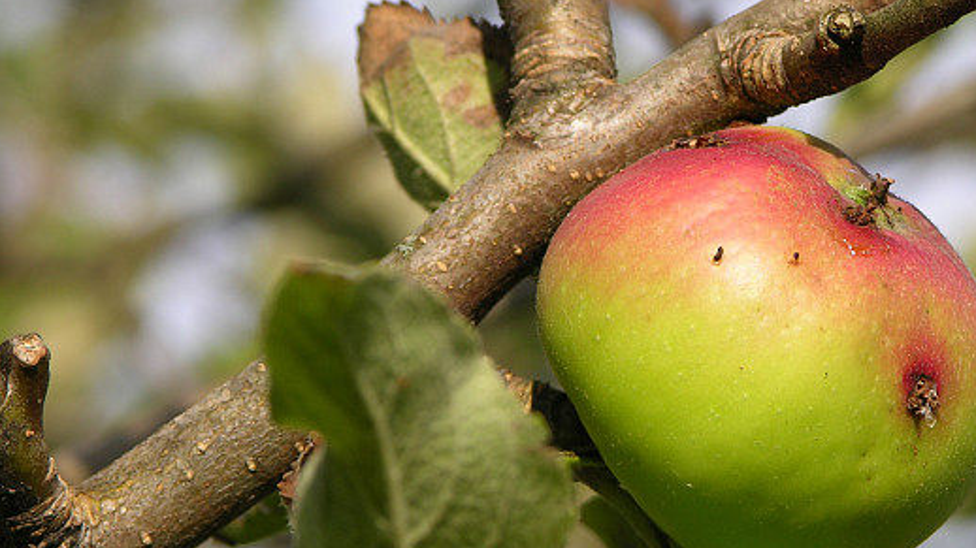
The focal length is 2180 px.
the green leaf seen at [413, 503] / the apple seen at [771, 353] distance: 5.5 centimetres.
sensor-to-green leaf seen at [413, 503] distance: 25.1 centimetres.
the apple seen at [771, 353] z-depth: 28.2 centimetres.
the point at [760, 392] distance from viewpoint: 28.2 centimetres.
the point at [764, 411] depth from viewpoint: 28.2 centimetres.
the point at [434, 439] distance from lens: 24.8 centimetres.
